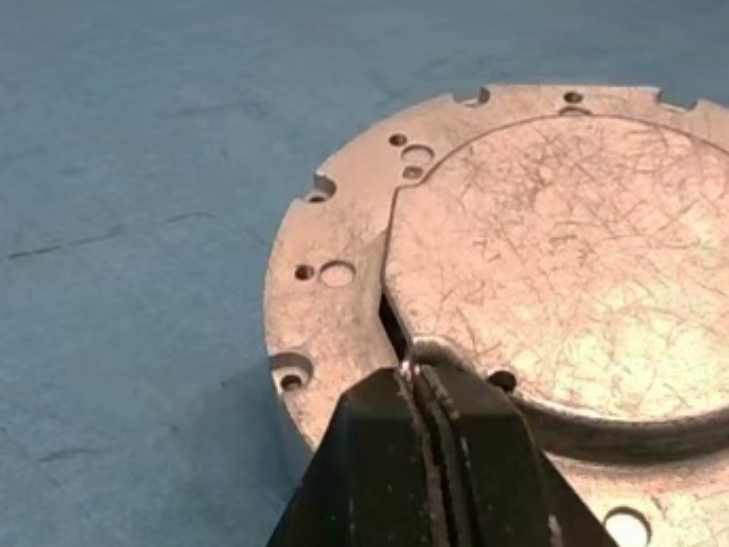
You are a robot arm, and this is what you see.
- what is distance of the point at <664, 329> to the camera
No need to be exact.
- Around 0.11 m.
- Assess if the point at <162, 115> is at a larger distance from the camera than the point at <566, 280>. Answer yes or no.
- Yes.
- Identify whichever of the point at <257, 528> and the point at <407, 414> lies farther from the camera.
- The point at <257, 528>.
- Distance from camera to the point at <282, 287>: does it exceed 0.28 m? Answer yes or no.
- No.
